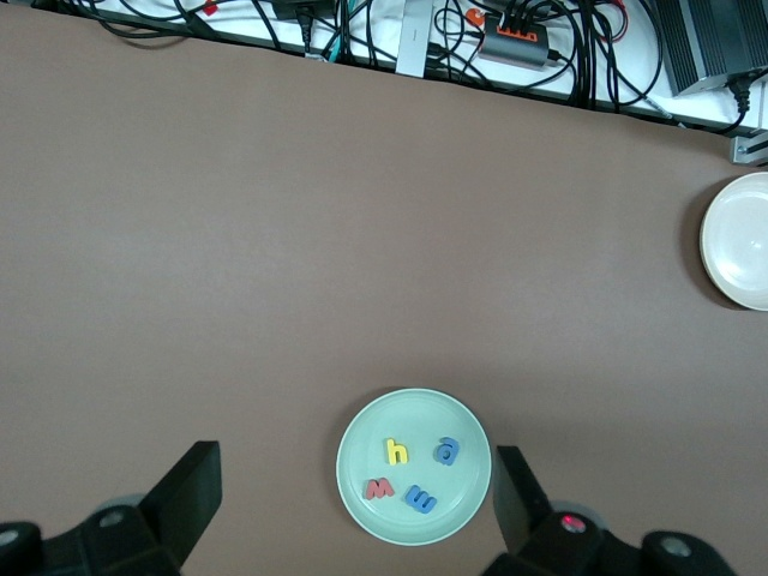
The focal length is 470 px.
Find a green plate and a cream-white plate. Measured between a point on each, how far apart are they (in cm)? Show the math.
Green plate: pixel (414, 414), depth ≈ 61.5 cm
Cream-white plate: pixel (738, 240), depth ≈ 67.5 cm
Difference across the image ≈ 53.4 cm
Depth difference = 67.5 - 61.5 = 6.0 cm
Total distance = sqrt(difference across the image^2 + depth difference^2) = sqrt(53.4^2 + 6.0^2) = 53.7 cm
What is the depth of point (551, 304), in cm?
64.7
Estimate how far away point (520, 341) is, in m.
0.640
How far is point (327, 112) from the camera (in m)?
0.628
